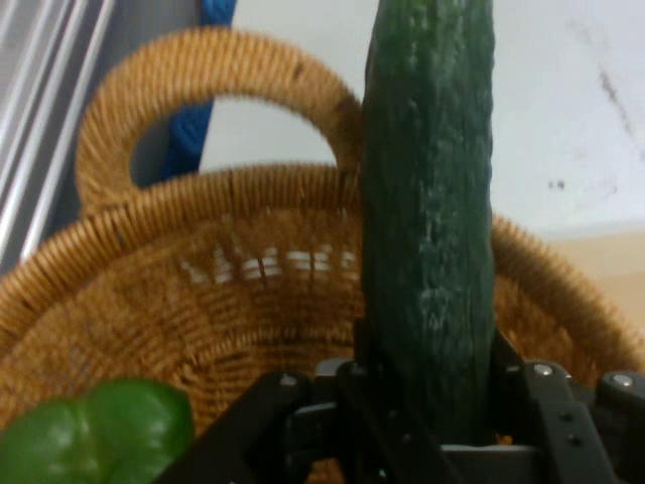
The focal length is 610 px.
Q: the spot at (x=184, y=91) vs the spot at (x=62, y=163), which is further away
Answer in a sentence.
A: Of the spot at (x=184, y=91) and the spot at (x=62, y=163), the one sitting further away is the spot at (x=62, y=163).
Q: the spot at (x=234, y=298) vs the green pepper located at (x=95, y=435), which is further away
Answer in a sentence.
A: Of the spot at (x=234, y=298) and the green pepper located at (x=95, y=435), the one sitting further away is the spot at (x=234, y=298).
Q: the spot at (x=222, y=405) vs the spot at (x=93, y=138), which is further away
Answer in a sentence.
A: Of the spot at (x=222, y=405) and the spot at (x=93, y=138), the one sitting further away is the spot at (x=222, y=405).
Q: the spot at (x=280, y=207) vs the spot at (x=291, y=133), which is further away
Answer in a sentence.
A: Of the spot at (x=280, y=207) and the spot at (x=291, y=133), the one sitting further away is the spot at (x=291, y=133).
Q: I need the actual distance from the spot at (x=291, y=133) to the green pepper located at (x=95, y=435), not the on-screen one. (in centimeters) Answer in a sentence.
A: The green pepper located at (x=95, y=435) lies at a distance from the spot at (x=291, y=133) of about 20.0 centimeters.
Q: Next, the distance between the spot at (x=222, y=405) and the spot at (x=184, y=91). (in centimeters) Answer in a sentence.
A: Measured point to point, the spot at (x=222, y=405) and the spot at (x=184, y=91) are 14.2 centimeters apart.
